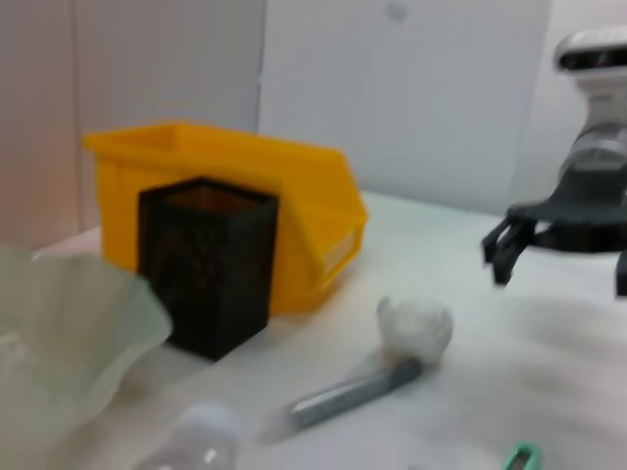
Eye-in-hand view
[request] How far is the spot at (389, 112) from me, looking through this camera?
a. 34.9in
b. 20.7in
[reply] a.
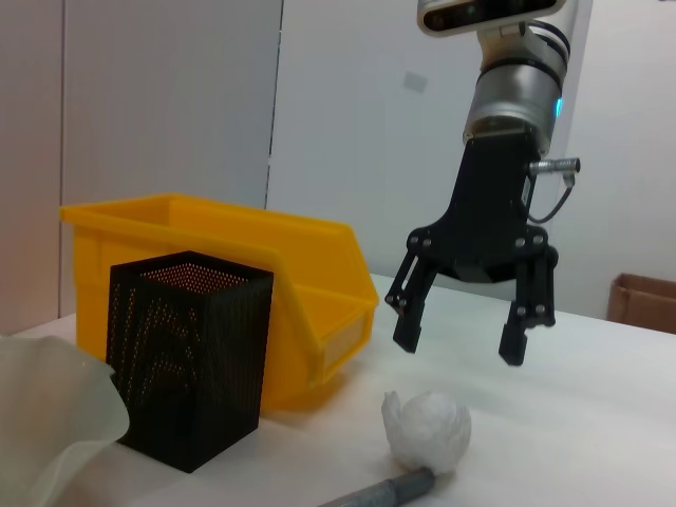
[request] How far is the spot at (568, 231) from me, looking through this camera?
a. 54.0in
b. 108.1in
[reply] b.
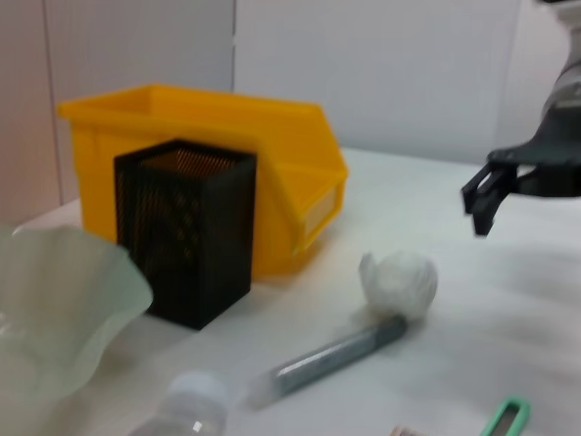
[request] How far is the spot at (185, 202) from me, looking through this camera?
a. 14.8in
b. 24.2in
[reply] a.
